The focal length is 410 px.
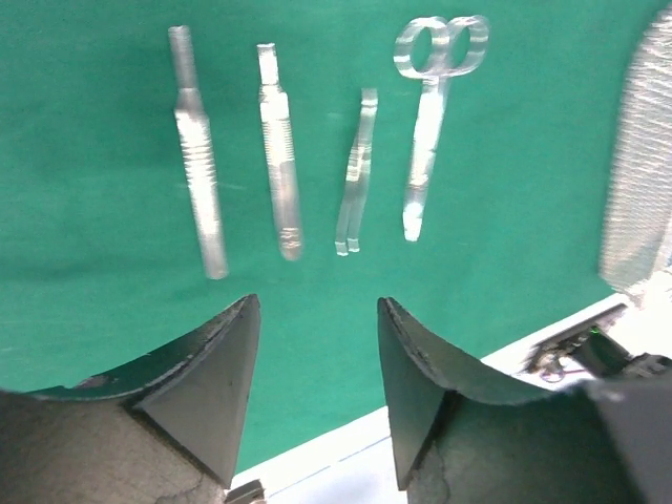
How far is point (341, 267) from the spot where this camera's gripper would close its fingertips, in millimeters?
129

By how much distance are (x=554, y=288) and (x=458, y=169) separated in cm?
27.7

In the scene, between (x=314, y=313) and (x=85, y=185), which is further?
(x=314, y=313)

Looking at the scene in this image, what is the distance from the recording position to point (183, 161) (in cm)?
18.5

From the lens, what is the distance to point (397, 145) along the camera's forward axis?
0.239 meters

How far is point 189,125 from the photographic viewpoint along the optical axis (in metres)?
0.178

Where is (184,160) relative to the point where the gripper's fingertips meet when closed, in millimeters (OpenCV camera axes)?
(-62, -61, 36)

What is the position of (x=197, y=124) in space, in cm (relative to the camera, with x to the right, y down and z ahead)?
(-5.9, -5.8, 17.9)

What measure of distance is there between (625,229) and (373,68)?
13.28 inches

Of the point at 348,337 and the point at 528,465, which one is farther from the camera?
the point at 348,337

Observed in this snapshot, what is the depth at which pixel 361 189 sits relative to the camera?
0.246 meters

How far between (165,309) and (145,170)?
8.3cm

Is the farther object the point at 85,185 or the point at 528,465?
the point at 85,185

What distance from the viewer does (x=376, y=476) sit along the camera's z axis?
0.548 metres

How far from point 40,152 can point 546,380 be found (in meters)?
0.708

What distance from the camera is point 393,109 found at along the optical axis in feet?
0.733

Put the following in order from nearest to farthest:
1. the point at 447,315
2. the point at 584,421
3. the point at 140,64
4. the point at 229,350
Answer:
the point at 584,421 < the point at 229,350 < the point at 140,64 < the point at 447,315

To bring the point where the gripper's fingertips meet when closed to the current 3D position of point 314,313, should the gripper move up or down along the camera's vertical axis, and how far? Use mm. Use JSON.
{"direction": "down", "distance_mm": 23}

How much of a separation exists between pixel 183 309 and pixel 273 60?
141mm

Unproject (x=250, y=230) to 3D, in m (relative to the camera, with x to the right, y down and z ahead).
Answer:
(-0.045, -0.014, 0.225)

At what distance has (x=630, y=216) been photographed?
14.99 inches

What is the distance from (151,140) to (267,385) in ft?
0.680

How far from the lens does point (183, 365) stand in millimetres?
84

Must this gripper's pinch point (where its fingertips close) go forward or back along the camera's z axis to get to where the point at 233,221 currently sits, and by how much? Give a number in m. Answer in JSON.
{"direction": "forward", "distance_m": 0.067}

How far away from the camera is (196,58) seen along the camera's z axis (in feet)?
0.538

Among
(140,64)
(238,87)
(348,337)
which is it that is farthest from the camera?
(348,337)

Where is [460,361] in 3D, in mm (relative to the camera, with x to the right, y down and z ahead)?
(27, 22, 87)
